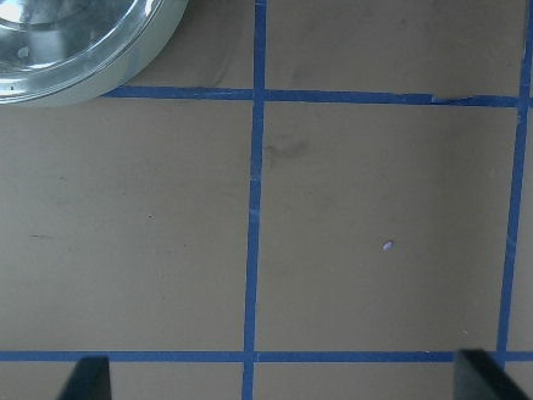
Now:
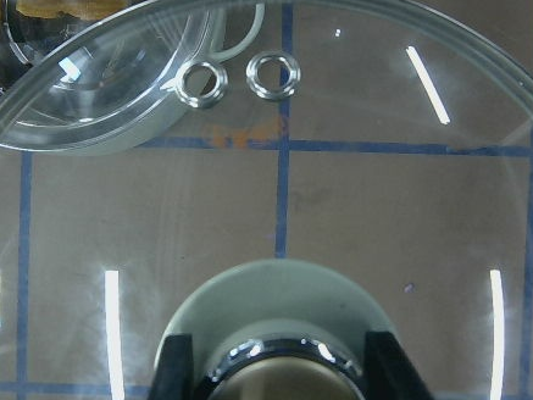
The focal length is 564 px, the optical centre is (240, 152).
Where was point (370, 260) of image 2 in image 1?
[347, 215]
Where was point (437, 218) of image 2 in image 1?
[418, 172]
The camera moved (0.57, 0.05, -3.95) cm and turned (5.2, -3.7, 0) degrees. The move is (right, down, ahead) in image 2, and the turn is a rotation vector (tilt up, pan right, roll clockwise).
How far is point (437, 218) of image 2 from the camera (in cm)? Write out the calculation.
In image 1: (418, 172)
Lens distortion: small
Without the rotation = (418, 172) rotated by (-5.2, 3.7, 0) degrees = (460, 225)
Parallax in x = 460 - 437 = 23 px
Pixels from centre = 460 - 240 = 220 px
Depth = (focal length * move right - pixels from centre * move ahead) / parallax = (564 * 0.57 - 220 * (-3.95)) / 23 = (321.48 - (-869)) / 23 = 1190.48 / 23 = 51.8 cm
